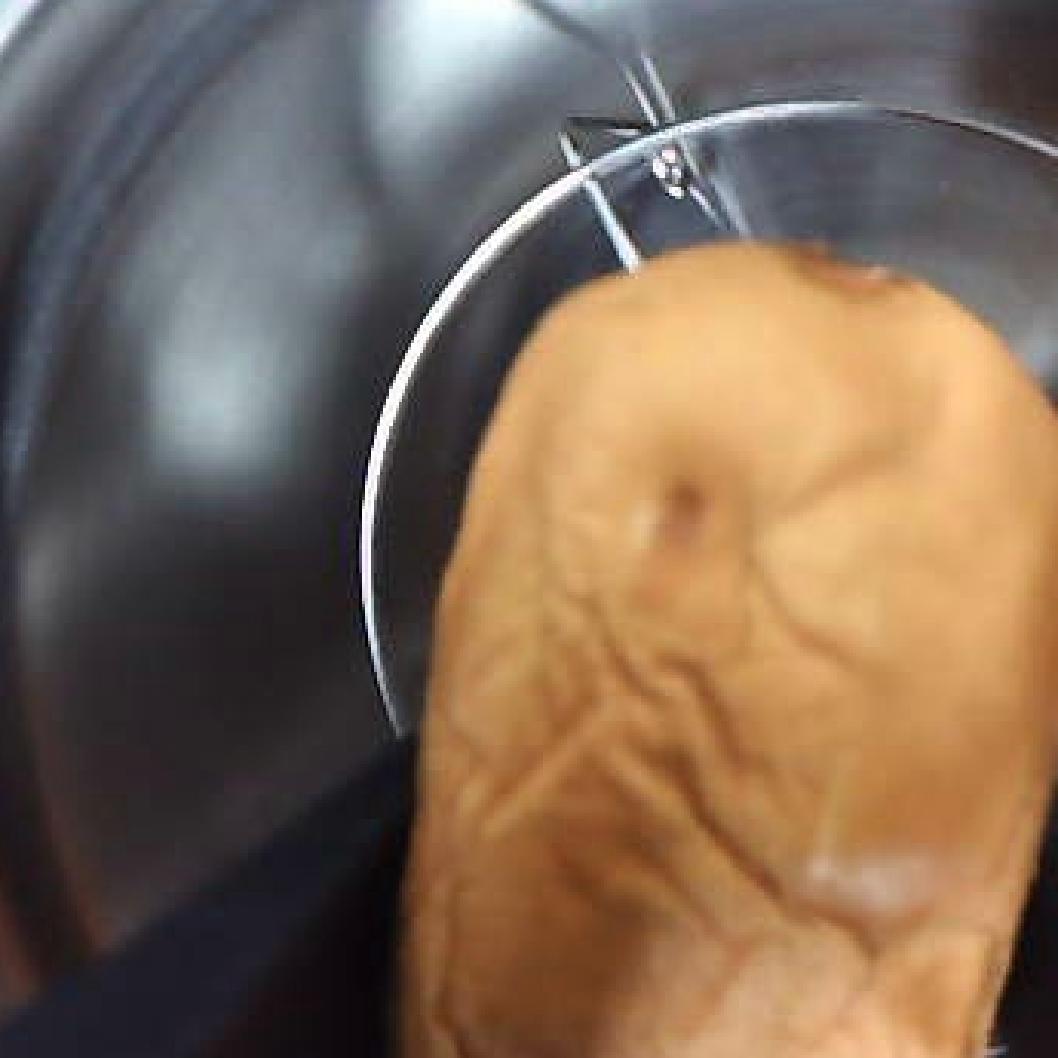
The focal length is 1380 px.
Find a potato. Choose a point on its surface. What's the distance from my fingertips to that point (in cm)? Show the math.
Where the fingertips would meet: at (701, 778), depth ≈ 12.3 cm
Potato: at (743, 725), depth ≈ 8.0 cm
Ahead = object depth - fingertip depth = 8.0 - 12.3 = -4.3 cm
Right of the fingertips ≈ 0.2 cm
Down from the fingertips ≈ -1.3 cm
Total distance = √(ahead² + right² + down²) = √((-4.3)² + 0.2² + (-1.3)²) = 4.5 cm
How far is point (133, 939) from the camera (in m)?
0.087
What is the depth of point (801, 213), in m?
0.194
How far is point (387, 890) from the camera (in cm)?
10.2
